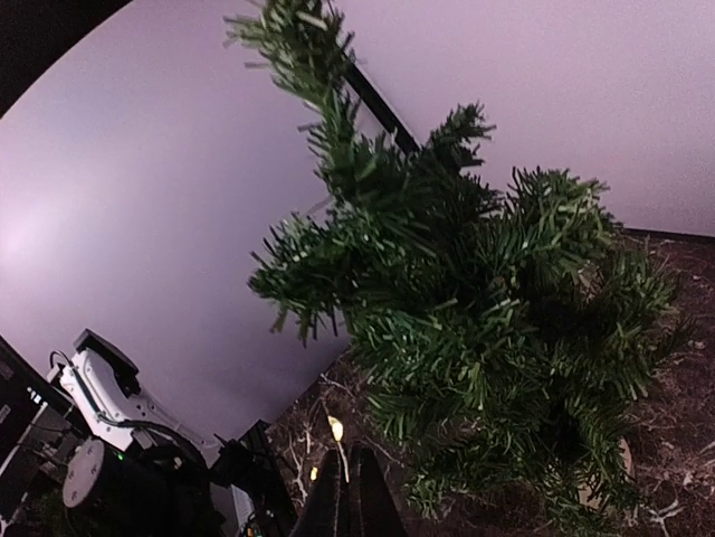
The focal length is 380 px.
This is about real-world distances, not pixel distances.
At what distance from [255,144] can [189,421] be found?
647 millimetres

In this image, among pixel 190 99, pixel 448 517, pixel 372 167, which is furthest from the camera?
pixel 190 99

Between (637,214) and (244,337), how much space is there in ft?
2.680

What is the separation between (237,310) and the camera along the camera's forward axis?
0.812m

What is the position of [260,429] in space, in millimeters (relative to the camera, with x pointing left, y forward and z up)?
(203, 834, -375)

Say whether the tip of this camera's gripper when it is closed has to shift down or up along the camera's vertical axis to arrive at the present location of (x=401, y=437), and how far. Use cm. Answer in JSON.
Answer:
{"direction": "down", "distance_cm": 4.3}

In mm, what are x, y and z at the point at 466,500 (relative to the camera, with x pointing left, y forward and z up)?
(-147, 399, -285)

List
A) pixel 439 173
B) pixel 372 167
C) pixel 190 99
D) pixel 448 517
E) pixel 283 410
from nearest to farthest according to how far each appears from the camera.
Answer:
pixel 372 167
pixel 439 173
pixel 448 517
pixel 190 99
pixel 283 410

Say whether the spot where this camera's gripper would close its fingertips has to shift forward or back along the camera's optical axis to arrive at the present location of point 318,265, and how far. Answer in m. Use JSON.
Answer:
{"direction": "forward", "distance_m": 0.064}

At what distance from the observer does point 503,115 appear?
606 millimetres

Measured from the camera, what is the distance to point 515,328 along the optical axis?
0.461 ft

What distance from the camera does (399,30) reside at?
2.036 ft

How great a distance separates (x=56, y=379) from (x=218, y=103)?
617 mm

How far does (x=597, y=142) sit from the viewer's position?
482mm

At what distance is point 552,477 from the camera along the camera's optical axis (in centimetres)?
16.9

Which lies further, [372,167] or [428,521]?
[428,521]

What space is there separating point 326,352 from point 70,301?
23.74 inches

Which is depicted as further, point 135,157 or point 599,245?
point 135,157

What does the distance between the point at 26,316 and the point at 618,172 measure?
116.0 centimetres

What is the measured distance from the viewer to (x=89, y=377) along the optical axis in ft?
1.168

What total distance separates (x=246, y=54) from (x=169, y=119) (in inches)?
8.76

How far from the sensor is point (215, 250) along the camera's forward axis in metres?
0.777

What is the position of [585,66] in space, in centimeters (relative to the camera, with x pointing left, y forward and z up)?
(-32.6, 40.2, 27.6)

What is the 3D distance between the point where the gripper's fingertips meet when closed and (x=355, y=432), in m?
0.582

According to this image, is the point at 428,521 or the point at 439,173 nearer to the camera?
the point at 439,173

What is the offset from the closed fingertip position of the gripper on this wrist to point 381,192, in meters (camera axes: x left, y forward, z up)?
(-0.013, 0.048, 0.081)

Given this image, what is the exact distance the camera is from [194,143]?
72.9 centimetres
